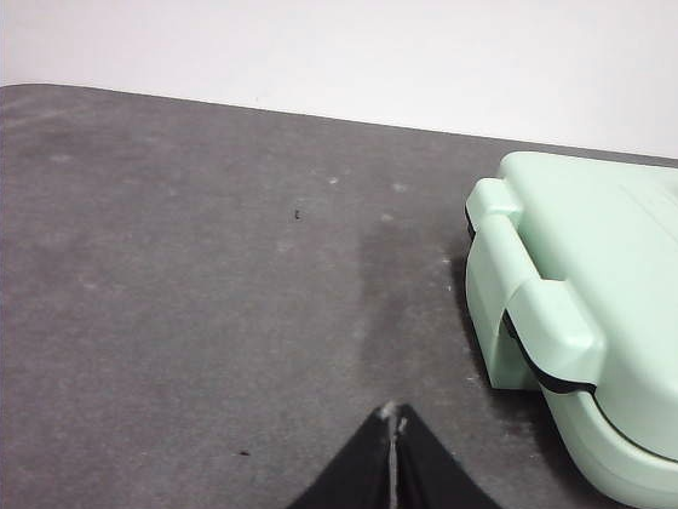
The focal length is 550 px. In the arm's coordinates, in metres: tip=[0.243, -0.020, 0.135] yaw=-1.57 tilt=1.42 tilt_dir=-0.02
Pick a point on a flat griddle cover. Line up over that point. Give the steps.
Flat griddle cover: at (638, 303)
Going straight down, the gripper lands: below the image
Error right in the image ≈ 0.106 m
Error up in the image ≈ 0.110 m
Image right, in the arm's axes = (cos(yaw), sin(yaw)) = (cos(-1.57), sin(-1.57)) = (0.001, -1.000)
Image up, in the arm's axes = (-sin(yaw), cos(yaw)) = (1.000, 0.001)
Move = error right × image right + error up × image up = 0.106 × (0.001, -1.000) + 0.110 × (1.000, 0.001) = (0.110, -0.106) m
Goal = tip + move = (0.243, -0.020) + (0.110, -0.106) = (0.353, -0.126) m
Length of the move = √(0.110² + (-0.106)²) = 0.153 m
Lined up already (within 0.02 m)? 0.153 ≥ 0.02, so no
